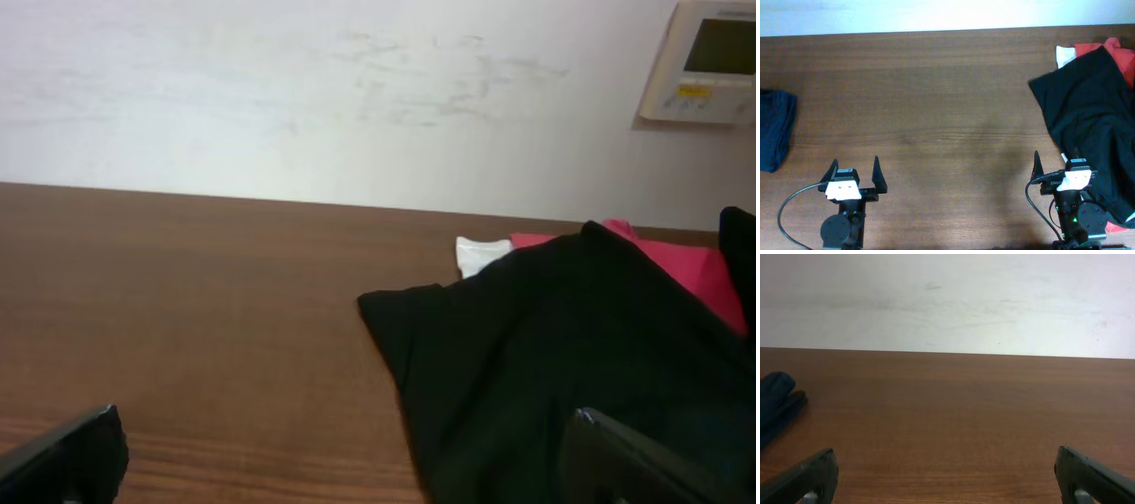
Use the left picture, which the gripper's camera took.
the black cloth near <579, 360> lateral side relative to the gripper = right
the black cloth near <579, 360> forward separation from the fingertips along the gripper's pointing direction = 22 cm
